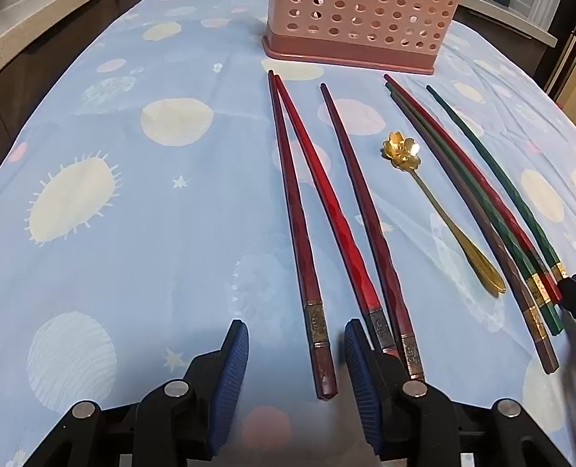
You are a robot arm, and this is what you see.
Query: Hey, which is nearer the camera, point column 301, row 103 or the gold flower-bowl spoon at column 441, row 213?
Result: gold flower-bowl spoon at column 441, row 213
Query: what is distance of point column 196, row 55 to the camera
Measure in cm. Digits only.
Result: 26
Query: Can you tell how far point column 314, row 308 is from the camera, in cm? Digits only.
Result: 13
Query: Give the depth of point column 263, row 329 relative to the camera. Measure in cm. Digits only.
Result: 13
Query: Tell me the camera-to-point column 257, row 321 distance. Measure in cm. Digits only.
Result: 13
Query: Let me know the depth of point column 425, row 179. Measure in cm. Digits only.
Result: 19
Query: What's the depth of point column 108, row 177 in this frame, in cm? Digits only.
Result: 17
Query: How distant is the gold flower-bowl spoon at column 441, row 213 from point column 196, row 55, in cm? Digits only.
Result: 25
